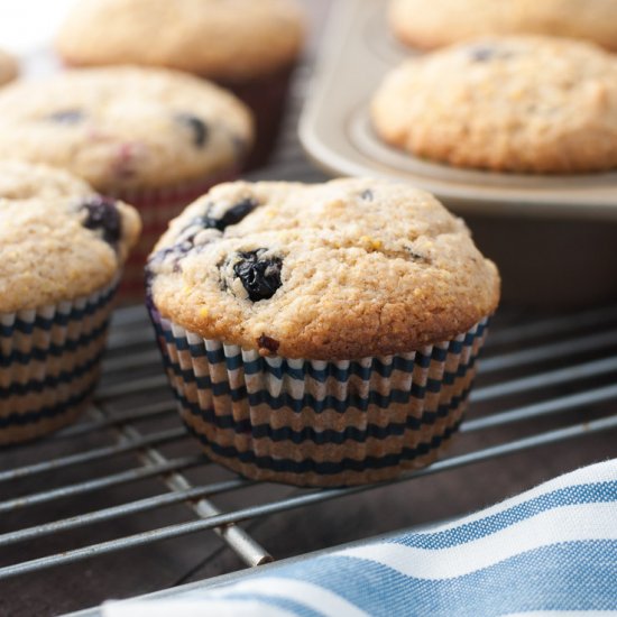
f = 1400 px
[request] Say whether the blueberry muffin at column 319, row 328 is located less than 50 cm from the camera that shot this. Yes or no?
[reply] yes
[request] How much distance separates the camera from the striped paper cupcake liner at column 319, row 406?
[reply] about 28.9 cm
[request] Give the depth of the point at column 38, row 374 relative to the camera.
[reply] about 31.4 cm
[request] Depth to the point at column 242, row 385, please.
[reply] about 29.1 cm
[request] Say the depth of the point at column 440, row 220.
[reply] about 30.4 cm
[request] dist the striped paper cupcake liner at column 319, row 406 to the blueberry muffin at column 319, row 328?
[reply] about 2.1 cm
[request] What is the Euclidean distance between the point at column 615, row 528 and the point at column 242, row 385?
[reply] about 8.0 cm
